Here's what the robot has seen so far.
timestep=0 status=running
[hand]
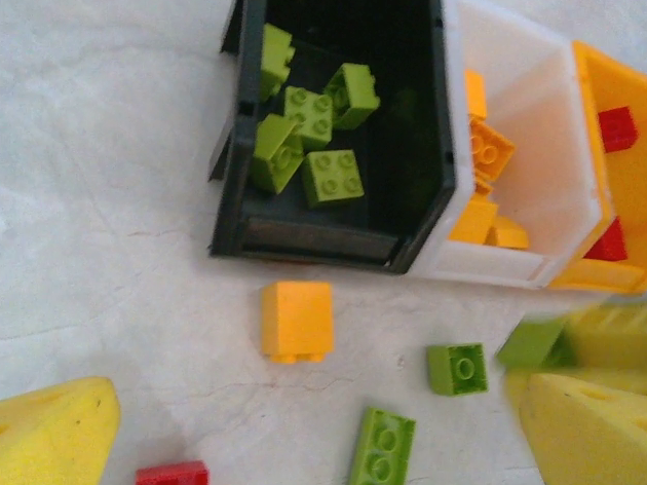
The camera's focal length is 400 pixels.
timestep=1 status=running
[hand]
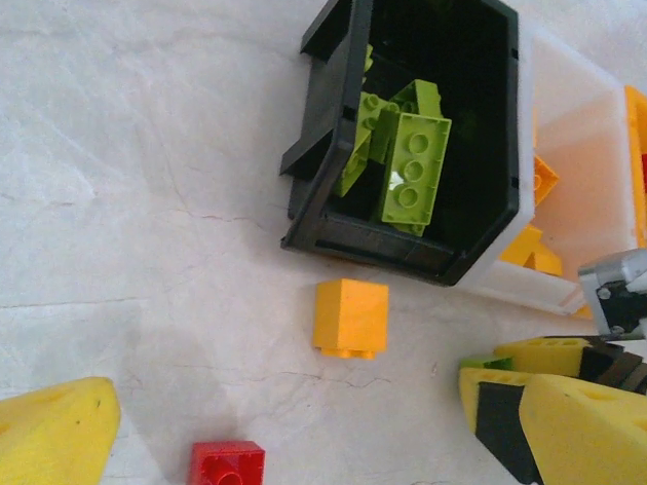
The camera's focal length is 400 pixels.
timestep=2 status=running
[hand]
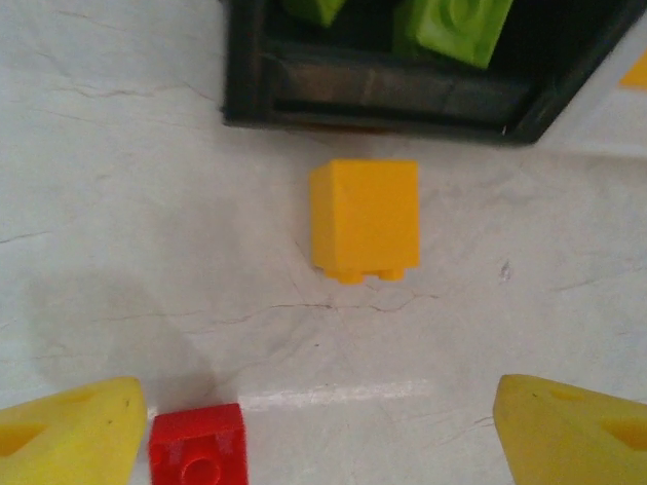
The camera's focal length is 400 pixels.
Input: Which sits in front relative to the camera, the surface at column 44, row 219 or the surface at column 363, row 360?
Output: The surface at column 44, row 219
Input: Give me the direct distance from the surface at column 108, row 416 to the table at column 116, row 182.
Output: 9.2 centimetres
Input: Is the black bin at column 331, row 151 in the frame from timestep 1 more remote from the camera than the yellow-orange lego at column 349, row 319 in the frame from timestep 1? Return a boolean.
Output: False
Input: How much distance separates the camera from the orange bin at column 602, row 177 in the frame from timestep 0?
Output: 27.4 centimetres
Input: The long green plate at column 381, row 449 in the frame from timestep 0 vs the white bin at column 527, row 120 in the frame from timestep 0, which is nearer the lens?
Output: The long green plate
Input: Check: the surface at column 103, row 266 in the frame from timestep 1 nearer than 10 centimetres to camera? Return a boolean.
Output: False
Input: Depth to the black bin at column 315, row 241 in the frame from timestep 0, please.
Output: 22.0 centimetres
